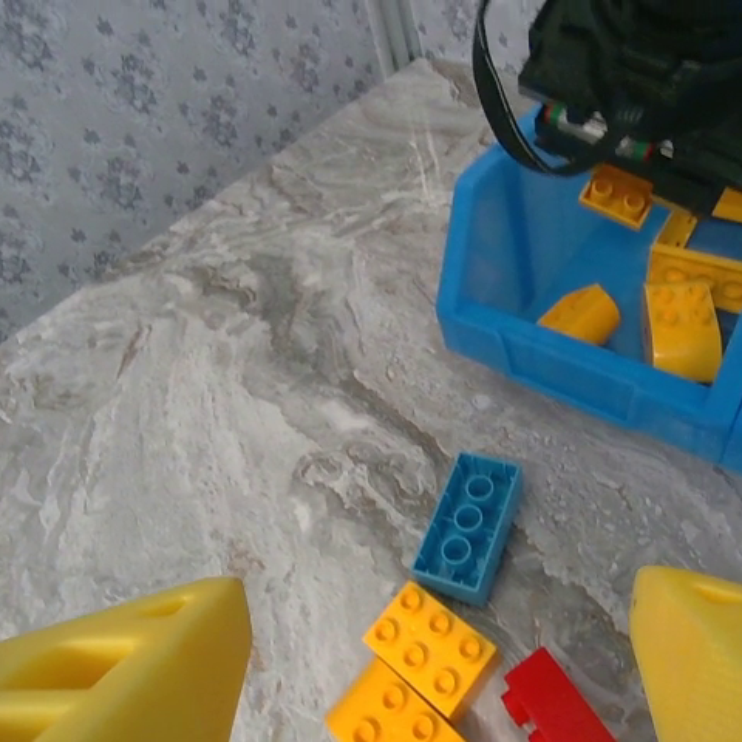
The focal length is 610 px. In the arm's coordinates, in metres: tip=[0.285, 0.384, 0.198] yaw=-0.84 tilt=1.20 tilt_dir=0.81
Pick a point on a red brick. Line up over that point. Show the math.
Red brick: pixel (554, 696)
Going straight down, the gripper lands: below the picture
Offset right in the picture ≈ 0.013 m
Offset up in the picture ≈ 0.023 m
Picture right, in the arm's axes = (cos(yaw), sin(yaw)) = (cos(-0.84), sin(-0.84)) = (0.667, -0.745)
Picture up, in the arm's axes = (-sin(yaw), cos(yaw)) = (0.745, 0.667)
Move = offset right × picture right + offset up × picture up = 0.013 × (0.667, -0.745) + 0.023 × (0.745, 0.667) = (0.026, 0.006) m
New position = tip + move = (0.285, 0.384) + (0.026, 0.006) = (0.311, 0.390) m
Distance to move = √(0.026² + 0.006²) = 0.027 m
Lined up before moving (within 0.02 m)? 0.027 ≥ 0.02, so no
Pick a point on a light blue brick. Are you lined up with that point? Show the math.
Light blue brick: pixel (469, 526)
Going straight down, the gripper lands: below the picture
Offset right in the picture ≈ -0.017 m
Offset up in the picture ≈ 0.102 m
Picture right, in the arm's axes = (cos(yaw), sin(yaw)) = (cos(-0.84), sin(-0.84)) = (0.667, -0.745)
Picture up, in the arm's axes = (-sin(yaw), cos(yaw)) = (0.745, 0.667)
Move = offset right × picture right + offset up × picture up = -0.017 × (0.667, -0.745) + 0.102 × (0.745, 0.667) = (0.065, 0.081) m
New position = tip + move = (0.285, 0.384) + (0.065, 0.081) = (0.350, 0.465) m
Distance to move = √(0.065² + 0.081²) = 0.104 m
Lined up (within 0.02 m)? 0.104 ≥ 0.02, so no
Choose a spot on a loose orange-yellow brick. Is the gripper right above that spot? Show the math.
Loose orange-yellow brick: pixel (430, 640)
Going straight down, the gripper lands: below the picture
Offset right in the picture ≈ -0.035 m
Offset up in the picture ≈ 0.050 m
Picture right, in the arm's axes = (cos(yaw), sin(yaw)) = (cos(-0.84), sin(-0.84)) = (0.667, -0.745)
Picture up, in the arm's axes = (-sin(yaw), cos(yaw)) = (0.745, 0.667)
Move = offset right × picture right + offset up × picture up = -0.035 × (0.667, -0.745) + 0.050 × (0.745, 0.667) = (0.014, 0.059) m
New position = tip + move = (0.285, 0.384) + (0.014, 0.059) = (0.299, 0.443) m
Distance to move = √(0.014² + 0.059²) = 0.061 m
Lined up (within 0.02 m)? 0.061 ≥ 0.02, so no
